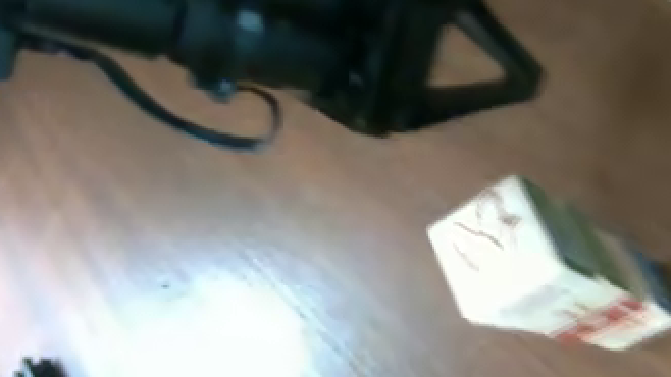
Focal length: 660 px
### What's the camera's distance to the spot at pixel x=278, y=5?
0.22m

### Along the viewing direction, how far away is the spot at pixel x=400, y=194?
0.38m

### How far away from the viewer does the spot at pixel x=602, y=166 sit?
0.31m

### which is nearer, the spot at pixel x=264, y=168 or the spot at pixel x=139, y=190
the spot at pixel x=264, y=168

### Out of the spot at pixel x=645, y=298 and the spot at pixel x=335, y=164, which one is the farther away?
the spot at pixel x=335, y=164

